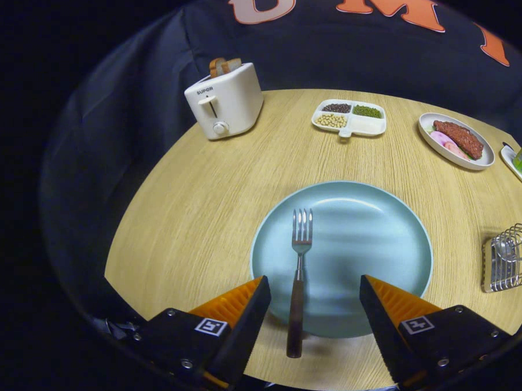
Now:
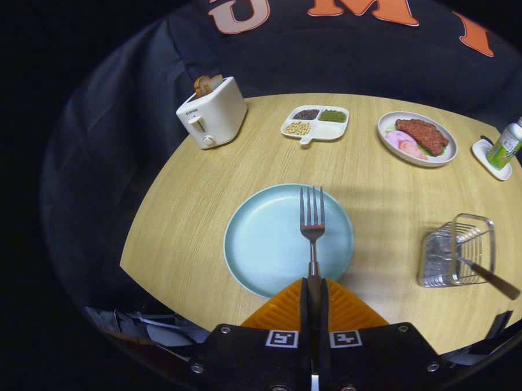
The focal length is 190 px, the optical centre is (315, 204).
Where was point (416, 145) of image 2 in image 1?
[458, 147]
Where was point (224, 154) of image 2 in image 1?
[238, 145]
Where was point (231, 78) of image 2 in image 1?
[250, 64]
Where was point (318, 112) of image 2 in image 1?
[350, 107]
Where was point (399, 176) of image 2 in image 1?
[450, 178]
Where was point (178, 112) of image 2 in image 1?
[187, 91]
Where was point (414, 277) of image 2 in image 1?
[479, 285]
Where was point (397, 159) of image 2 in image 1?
[444, 161]
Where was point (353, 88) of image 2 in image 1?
[377, 88]
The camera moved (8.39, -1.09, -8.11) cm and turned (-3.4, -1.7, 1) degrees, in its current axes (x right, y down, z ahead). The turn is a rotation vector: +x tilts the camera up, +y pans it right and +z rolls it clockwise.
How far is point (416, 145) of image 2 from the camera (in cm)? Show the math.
In image 1: (458, 147)
Lens distortion: too large to triangulate
Estimated depth ≈ 37.2 cm
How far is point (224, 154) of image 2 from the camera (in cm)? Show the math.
In image 1: (238, 145)
Lens distortion: too large to triangulate
Estimated depth ≈ 44.1 cm
